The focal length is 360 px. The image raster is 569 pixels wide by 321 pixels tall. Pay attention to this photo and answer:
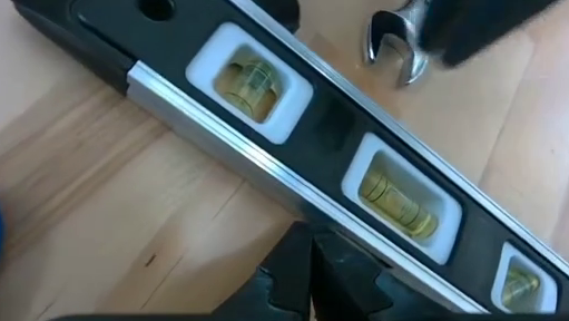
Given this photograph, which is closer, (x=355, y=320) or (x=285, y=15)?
(x=355, y=320)

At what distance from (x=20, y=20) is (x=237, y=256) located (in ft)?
0.258

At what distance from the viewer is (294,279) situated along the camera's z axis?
0.069 m

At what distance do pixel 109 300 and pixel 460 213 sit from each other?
4.00 inches

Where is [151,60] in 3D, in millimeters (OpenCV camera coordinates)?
(-30, -23, 82)

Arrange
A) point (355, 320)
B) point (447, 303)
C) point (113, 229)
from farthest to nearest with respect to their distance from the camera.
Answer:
point (447, 303)
point (113, 229)
point (355, 320)

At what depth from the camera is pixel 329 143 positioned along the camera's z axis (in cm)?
9.6

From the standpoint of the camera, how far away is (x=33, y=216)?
7.7 cm

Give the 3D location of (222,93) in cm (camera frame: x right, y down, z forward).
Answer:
(-1.5, -1.6, 8.7)

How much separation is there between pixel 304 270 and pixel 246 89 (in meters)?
0.045

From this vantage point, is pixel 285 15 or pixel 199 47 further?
pixel 285 15

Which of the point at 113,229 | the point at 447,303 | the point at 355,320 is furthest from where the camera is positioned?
the point at 447,303

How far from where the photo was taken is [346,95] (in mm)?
102

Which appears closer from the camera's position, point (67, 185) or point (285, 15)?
point (67, 185)

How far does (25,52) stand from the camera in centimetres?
8.5

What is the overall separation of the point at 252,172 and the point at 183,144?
0.064 feet

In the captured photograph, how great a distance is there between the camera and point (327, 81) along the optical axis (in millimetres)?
101

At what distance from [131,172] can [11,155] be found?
1.01 inches

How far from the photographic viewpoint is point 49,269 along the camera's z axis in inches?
3.00

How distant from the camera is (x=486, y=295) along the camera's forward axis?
0.366ft

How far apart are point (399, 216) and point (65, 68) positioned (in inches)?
3.78

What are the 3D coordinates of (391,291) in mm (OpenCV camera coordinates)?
(19, 23, 64)

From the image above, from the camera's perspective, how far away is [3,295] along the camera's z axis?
0.239 ft
